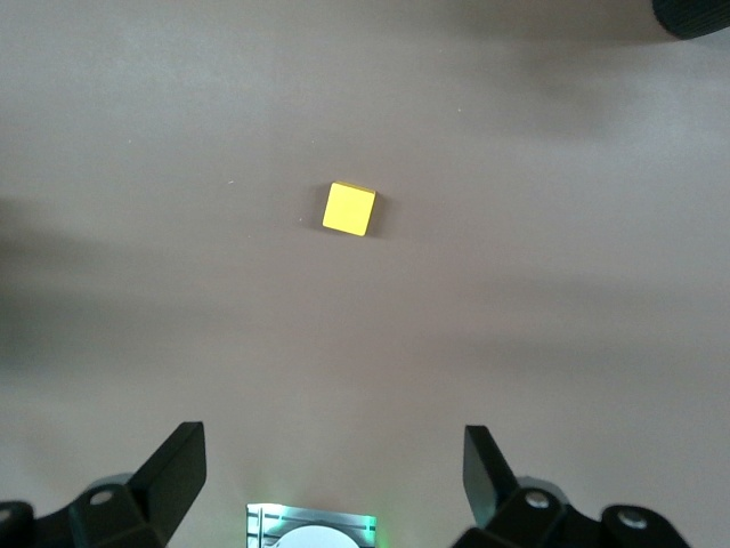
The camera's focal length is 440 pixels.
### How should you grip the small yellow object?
Turn the gripper to line up with two opposite sides, then close the fingers gently around it.

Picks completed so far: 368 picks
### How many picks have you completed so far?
I have completed 368 picks so far.

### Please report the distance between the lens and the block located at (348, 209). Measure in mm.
495 mm

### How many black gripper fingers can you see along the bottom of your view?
Two fingers

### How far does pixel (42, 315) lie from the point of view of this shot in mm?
599 mm

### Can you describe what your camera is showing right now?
A small yellow block sits on a plain grey surface, with black gripper fingers at the bottom and part of a dark object in the top right corner.

